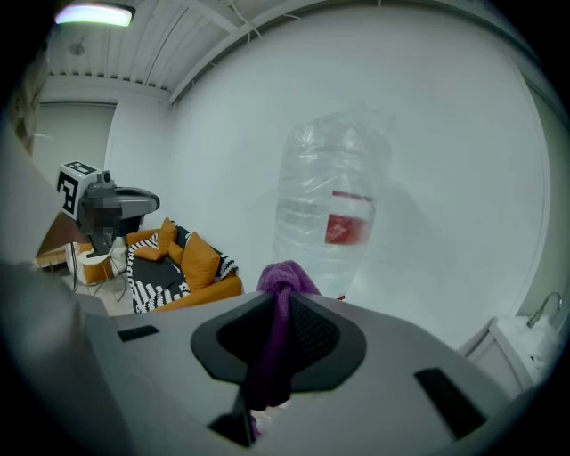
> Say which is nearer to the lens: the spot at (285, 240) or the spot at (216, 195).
The spot at (285, 240).
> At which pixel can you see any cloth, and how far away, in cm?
(283, 297), 10 cm
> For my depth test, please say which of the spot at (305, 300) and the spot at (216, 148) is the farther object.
The spot at (216, 148).
